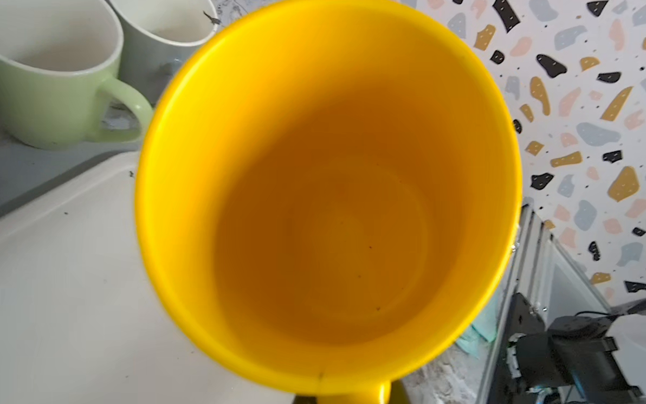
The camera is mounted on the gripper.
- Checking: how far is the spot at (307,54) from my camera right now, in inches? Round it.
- 4 in
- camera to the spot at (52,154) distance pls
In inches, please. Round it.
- 12 in
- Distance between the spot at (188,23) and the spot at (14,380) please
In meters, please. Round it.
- 0.27 m
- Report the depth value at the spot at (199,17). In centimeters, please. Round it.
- 32 cm
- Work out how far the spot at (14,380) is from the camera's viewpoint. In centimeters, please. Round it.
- 25 cm
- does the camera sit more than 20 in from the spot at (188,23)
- no
